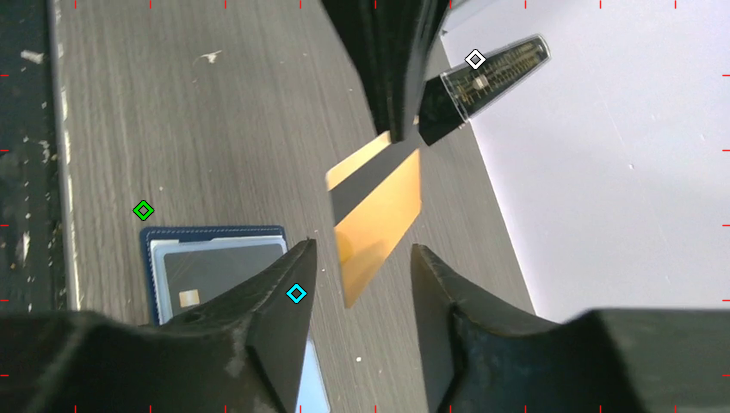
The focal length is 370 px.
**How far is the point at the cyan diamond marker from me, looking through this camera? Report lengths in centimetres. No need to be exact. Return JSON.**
{"estimate_cm": 11}

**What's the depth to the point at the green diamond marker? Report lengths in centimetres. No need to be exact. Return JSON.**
{"estimate_cm": 22}

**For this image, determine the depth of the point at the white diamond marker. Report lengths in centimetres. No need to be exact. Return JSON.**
{"estimate_cm": 52}

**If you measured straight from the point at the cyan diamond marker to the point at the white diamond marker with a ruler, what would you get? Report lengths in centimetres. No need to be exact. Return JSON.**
{"estimate_cm": 50}

